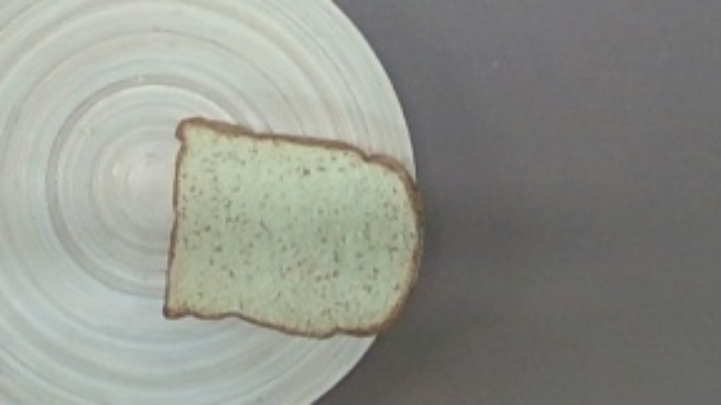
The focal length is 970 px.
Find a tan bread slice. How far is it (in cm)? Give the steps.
Pixel: (299, 231)
Edge pixels: (175, 216), (418, 252)
Size in the image = √((418 − 175)² + (252 − 216)²) = 246 px
Physical size ≈ 13.8 cm
Distance from the camera = focal length × physical size ÷ size in the image = 970 × 13.8 ÷ 246 = 54.4 cm
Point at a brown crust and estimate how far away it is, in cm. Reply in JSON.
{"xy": [226, 128], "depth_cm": 55.2}
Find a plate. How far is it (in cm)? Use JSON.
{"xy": [48, 98], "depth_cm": 56.2}
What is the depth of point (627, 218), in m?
0.587
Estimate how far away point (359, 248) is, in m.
0.535
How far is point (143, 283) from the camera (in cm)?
58.1
